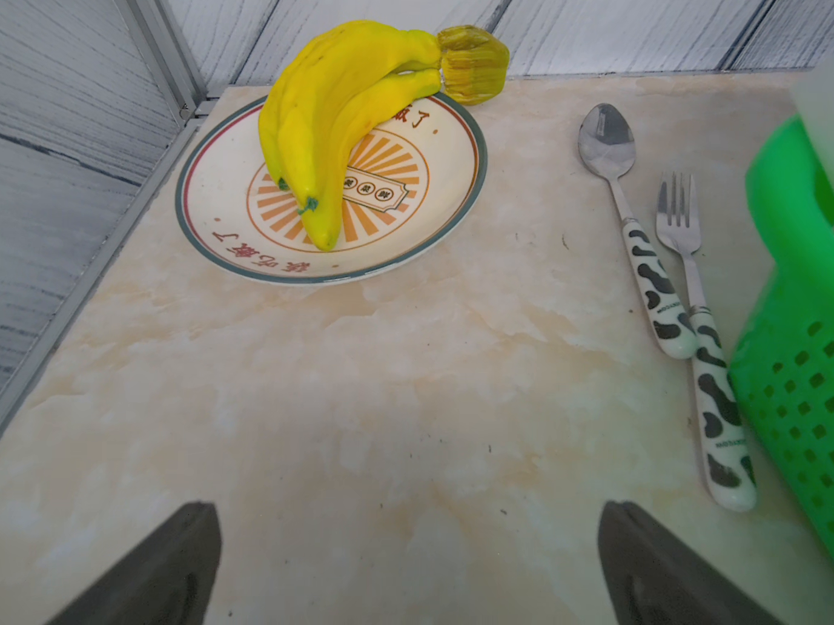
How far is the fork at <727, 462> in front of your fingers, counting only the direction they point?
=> 4.8 cm
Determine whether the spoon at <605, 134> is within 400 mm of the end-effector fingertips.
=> Yes
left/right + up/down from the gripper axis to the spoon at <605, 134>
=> 13.8 cm right, 5.0 cm up
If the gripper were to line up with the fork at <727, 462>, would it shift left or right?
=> Right
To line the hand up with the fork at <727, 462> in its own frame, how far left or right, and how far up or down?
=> 12.7 cm right, 4.0 cm down
